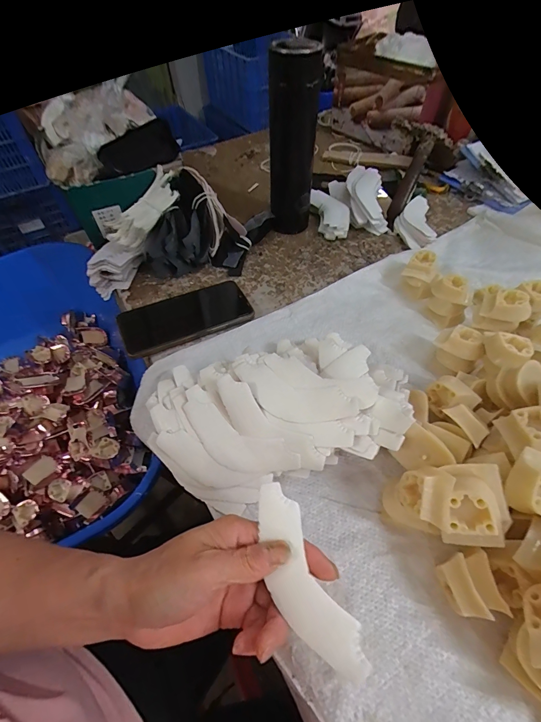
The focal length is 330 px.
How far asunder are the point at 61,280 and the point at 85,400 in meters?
0.323

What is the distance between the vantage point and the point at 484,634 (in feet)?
0.768

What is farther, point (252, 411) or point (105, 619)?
point (252, 411)

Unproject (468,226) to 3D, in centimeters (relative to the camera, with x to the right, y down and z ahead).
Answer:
(32.9, -22.3, 54.1)

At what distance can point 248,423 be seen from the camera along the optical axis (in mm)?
296

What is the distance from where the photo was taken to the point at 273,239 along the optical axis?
21.30 inches

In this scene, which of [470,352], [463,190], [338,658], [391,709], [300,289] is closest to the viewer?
[338,658]

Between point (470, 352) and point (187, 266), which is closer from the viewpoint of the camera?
point (470, 352)

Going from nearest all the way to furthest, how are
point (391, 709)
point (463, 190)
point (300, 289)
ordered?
point (391, 709) → point (300, 289) → point (463, 190)

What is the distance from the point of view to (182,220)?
0.462 m

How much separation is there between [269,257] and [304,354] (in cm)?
22.5

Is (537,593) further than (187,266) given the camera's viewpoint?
No

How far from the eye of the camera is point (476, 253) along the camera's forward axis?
19.98 inches

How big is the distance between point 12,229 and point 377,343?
1703 mm

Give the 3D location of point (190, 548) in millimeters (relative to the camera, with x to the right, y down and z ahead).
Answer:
(-50, 117, 204)

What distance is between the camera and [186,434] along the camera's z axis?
306 millimetres

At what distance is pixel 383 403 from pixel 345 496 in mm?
91

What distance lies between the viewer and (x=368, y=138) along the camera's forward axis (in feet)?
2.436

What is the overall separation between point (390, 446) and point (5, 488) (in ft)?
1.684

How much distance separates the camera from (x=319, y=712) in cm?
21.8

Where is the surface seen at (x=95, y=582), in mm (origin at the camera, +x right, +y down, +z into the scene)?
(-111, 140, 206)

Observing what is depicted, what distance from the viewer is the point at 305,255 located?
0.514 m

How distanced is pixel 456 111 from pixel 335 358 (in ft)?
2.052
